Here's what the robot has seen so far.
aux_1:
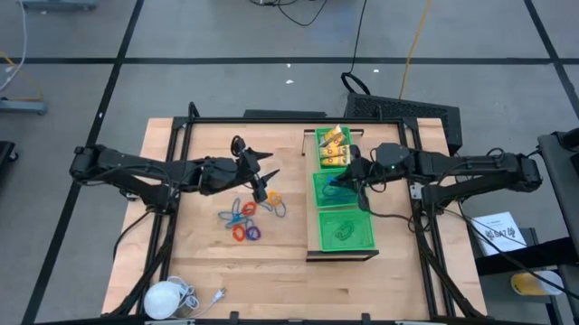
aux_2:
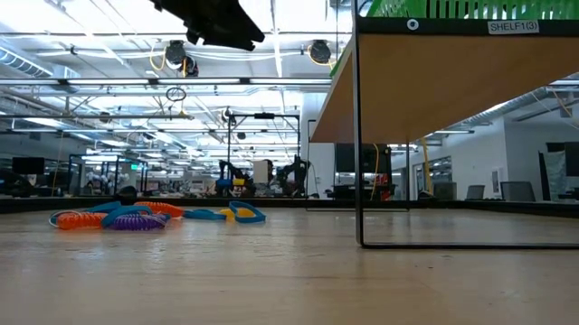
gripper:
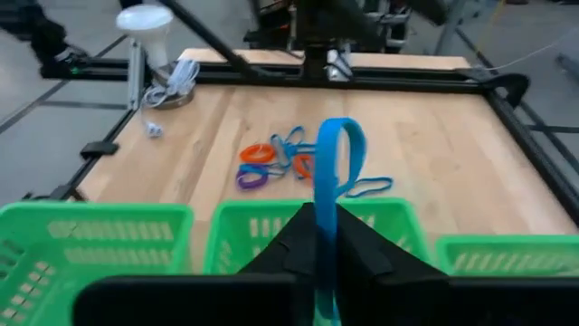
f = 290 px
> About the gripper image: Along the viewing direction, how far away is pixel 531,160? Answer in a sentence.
I'd say 47.3 cm.
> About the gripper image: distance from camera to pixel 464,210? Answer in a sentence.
It's roughly 41.1 cm from the lens.
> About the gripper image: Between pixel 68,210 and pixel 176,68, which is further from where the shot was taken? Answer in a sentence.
I'd go with pixel 176,68.
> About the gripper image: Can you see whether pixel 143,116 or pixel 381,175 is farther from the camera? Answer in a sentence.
I'd go with pixel 143,116.
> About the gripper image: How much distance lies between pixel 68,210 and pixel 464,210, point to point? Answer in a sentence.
My estimate is 44.9 cm.
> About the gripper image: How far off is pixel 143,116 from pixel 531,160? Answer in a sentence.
I get 70.0 cm.
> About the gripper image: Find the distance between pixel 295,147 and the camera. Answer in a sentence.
Pixel 295,147 sits about 49.5 cm away.
